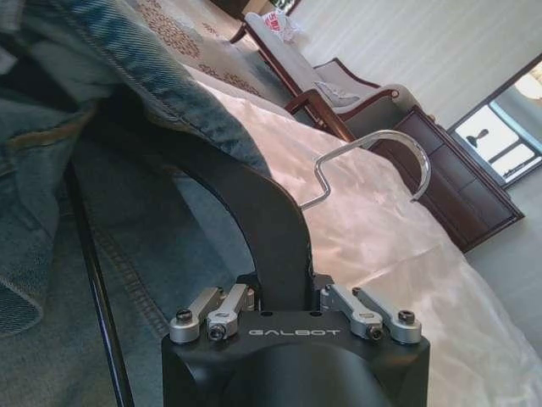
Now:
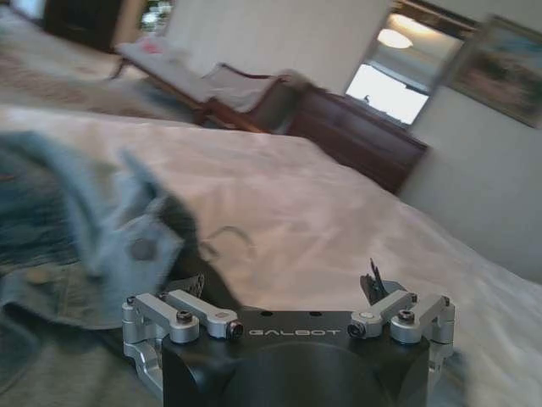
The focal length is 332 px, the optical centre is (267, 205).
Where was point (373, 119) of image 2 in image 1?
[471, 166]
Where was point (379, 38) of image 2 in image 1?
[517, 83]
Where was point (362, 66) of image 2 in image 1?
[484, 106]
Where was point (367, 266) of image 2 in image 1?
hidden
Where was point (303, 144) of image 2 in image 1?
[386, 167]
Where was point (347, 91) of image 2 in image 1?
[457, 129]
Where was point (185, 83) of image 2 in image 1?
[293, 67]
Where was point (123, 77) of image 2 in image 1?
[239, 44]
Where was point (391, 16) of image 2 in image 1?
[539, 64]
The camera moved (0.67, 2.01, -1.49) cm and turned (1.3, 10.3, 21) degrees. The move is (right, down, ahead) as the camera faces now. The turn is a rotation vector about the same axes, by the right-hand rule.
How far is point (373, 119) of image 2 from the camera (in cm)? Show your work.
In image 1: (471, 166)
Lens distortion: small
Without the rotation = (471, 166) rotated by (-1.3, -10.3, -21) degrees = (374, 122)
Parallax in y = 122 - 119 = 3 px, too small to triangulate
Depth ≈ 272.7 cm
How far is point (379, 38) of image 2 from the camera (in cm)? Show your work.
In image 1: (517, 83)
Lens distortion: small
Without the rotation = (517, 83) rotated by (-1.3, -10.3, -21) degrees = (383, 40)
Parallax in x = 383 - 379 = 4 px, too small to triangulate
Depth ≈ 300.1 cm
